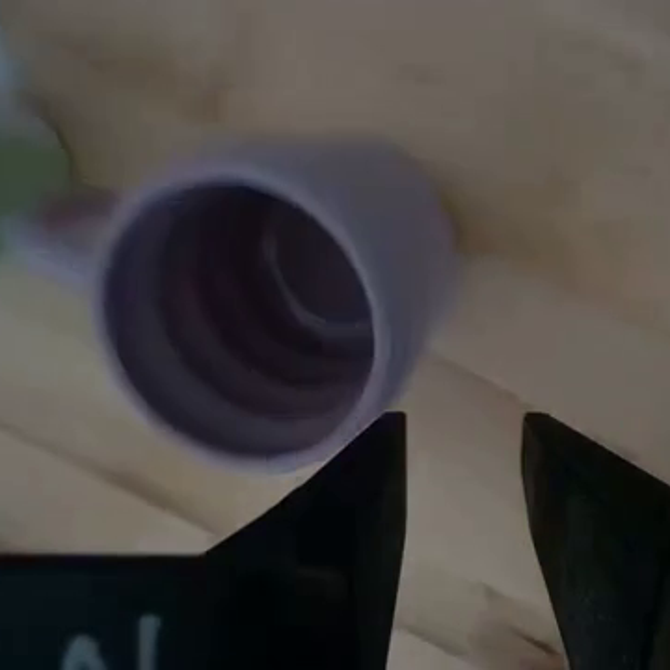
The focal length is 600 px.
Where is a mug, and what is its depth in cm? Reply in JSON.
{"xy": [309, 285], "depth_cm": 23.0}
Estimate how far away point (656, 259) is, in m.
0.23
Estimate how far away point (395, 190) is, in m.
0.20
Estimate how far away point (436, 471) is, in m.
0.27
